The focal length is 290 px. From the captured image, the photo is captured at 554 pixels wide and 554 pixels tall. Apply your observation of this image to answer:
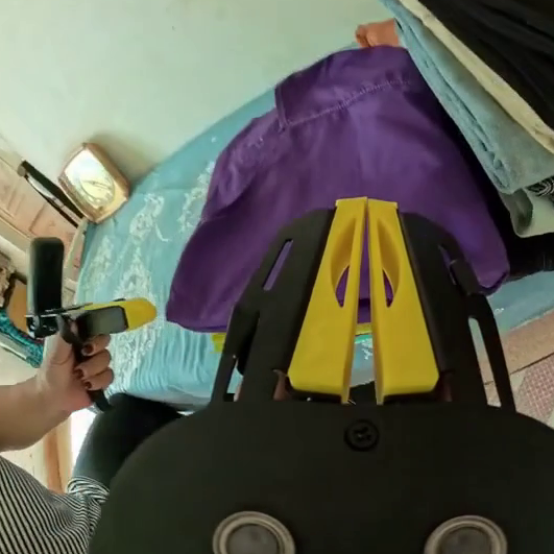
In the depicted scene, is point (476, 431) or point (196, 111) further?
point (196, 111)

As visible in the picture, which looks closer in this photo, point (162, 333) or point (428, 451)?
point (428, 451)

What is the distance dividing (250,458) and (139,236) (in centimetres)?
132.7

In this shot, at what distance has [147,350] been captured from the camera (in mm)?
894

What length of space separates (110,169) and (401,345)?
5.564 ft

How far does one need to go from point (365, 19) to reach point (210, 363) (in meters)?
1.305

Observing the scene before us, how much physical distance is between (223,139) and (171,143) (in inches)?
15.02

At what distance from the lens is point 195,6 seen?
79.1 centimetres

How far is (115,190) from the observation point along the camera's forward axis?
1470mm

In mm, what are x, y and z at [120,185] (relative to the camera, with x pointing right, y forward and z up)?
(-854, 1438, 426)

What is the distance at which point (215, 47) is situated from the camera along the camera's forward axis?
0.942 m

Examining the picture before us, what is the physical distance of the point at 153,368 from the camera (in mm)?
849

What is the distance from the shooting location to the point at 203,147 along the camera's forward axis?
3.918ft

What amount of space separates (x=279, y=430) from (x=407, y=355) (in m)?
0.034

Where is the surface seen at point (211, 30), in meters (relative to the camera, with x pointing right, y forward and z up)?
(-0.329, 0.880, 0.906)

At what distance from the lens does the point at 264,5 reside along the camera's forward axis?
796 millimetres

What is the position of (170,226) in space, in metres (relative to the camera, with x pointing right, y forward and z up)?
(-0.406, 1.086, 0.169)

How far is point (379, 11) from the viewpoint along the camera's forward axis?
782 mm

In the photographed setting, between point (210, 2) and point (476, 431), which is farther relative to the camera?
point (210, 2)

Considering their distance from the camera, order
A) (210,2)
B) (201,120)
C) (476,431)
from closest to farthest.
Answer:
(476,431) → (210,2) → (201,120)

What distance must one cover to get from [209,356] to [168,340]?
0.598 feet

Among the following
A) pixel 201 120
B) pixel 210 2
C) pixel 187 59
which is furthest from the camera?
pixel 201 120

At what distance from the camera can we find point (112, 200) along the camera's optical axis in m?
1.527
